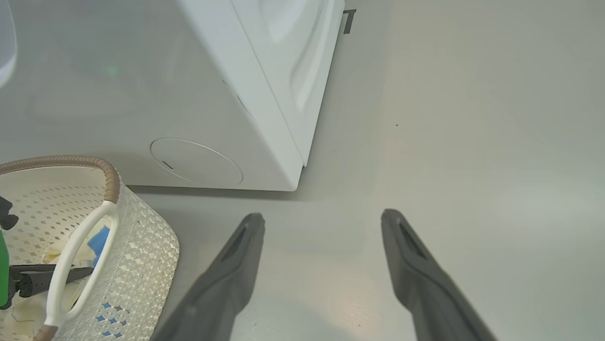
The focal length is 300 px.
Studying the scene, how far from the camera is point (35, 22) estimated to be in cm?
22.0

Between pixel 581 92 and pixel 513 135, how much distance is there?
0.404ft

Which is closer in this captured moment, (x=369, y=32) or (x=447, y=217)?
(x=447, y=217)

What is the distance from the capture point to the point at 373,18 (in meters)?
0.58

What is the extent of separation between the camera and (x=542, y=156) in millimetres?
336

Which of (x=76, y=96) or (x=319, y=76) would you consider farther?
(x=319, y=76)

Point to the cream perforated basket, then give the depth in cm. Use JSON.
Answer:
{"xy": [137, 255], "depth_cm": 32.4}

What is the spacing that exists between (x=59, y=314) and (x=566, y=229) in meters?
0.48

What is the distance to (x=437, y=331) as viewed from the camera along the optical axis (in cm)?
6.3

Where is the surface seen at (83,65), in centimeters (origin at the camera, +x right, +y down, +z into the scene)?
(-18.0, -8.6, 25.1)

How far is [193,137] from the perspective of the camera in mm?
315

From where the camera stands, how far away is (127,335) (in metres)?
0.31

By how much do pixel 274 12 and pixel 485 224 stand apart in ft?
1.05

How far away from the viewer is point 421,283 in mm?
74

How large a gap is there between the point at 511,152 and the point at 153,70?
39.7cm

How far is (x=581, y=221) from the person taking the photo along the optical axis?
28.6 cm

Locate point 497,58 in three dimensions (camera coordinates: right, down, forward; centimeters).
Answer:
(30.2, -17.4, 43.9)

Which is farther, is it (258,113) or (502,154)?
(502,154)
